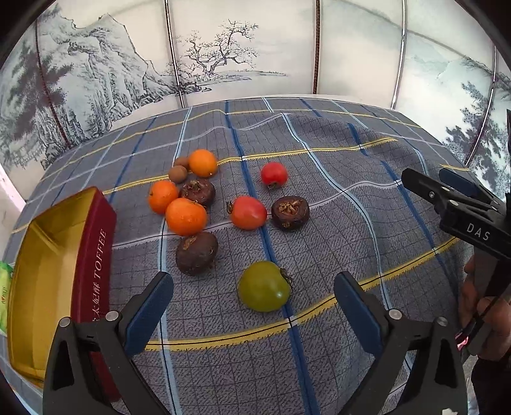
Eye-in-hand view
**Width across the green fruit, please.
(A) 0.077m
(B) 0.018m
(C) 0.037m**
C

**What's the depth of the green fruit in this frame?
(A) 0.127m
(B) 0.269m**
A

